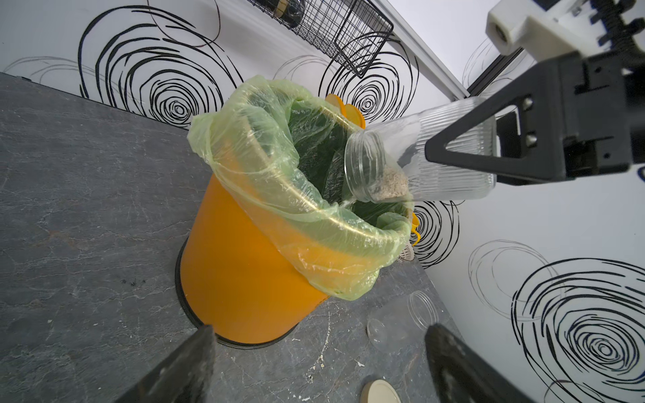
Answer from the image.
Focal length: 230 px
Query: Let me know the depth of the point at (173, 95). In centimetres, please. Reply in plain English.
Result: The camera is 51 cm from the point at (173, 95).
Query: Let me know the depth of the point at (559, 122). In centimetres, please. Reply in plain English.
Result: The camera is 13 cm from the point at (559, 122).
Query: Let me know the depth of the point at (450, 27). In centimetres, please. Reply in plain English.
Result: The camera is 58 cm from the point at (450, 27).
